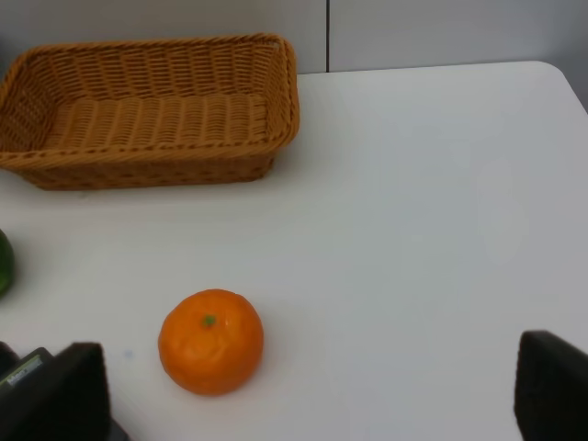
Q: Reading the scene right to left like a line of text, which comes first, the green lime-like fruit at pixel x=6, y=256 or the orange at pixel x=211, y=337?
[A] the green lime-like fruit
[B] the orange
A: [B]
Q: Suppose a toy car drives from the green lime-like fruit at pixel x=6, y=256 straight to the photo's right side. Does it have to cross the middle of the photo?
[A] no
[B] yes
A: [B]
